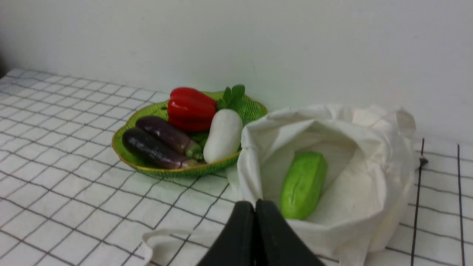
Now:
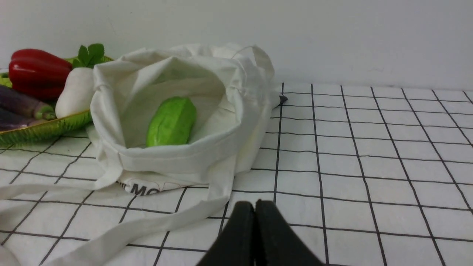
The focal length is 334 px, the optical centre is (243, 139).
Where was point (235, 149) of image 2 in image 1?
[372, 230]
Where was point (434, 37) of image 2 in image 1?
out of view
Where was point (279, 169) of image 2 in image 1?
[415, 254]
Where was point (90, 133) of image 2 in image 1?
[229, 175]
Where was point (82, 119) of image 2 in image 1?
[225, 163]
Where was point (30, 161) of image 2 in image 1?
[179, 196]
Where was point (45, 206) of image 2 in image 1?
[191, 247]
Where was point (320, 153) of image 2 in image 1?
[465, 242]
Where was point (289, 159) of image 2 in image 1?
[427, 243]
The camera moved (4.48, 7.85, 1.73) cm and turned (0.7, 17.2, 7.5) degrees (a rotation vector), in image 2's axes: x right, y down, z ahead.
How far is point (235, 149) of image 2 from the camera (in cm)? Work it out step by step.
In image 1: (372, 230)
Lens distortion: small
Corrected for the turn = (372, 230) rotated by (-0.7, -17.2, -7.5) degrees = (276, 218)
Shift in y = 218 - 149 = 69 px
Pixels from centre = 218 - 139 = 79 px
Depth = (focal length * move down - pixels from centre * move ahead) / shift = (334 * 7.85 - 79 * 1.73) / 69 = (2621.9 - 136.67) / 69 = 2485.23 / 69 = 36.0 cm
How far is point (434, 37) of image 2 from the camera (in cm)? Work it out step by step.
In image 1: out of view, so can't triangulate
Depth by eye ≈ 52.6 cm
